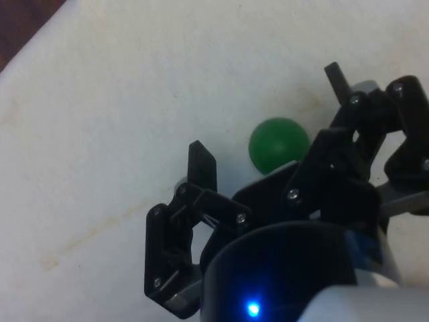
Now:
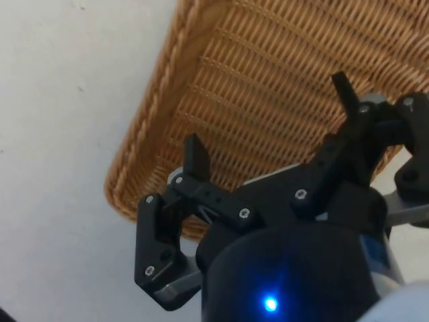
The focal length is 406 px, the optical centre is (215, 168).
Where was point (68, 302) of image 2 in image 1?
out of view
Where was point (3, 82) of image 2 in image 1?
out of view
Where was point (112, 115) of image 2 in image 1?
out of view
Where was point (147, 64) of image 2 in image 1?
out of view
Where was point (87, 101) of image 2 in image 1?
out of view
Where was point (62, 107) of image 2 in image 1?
out of view
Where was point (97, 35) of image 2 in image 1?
out of view
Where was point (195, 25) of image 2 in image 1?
out of view
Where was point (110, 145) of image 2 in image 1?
out of view
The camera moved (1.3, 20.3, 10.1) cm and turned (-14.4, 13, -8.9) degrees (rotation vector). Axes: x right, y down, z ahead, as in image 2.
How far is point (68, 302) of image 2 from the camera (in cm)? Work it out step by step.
Same point in image 1: out of view, so can't triangulate
Depth by eye ≈ 52.9 cm
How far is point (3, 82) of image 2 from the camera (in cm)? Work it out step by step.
Same point in image 1: out of view, so can't triangulate
Depth by eye ≈ 35.5 cm
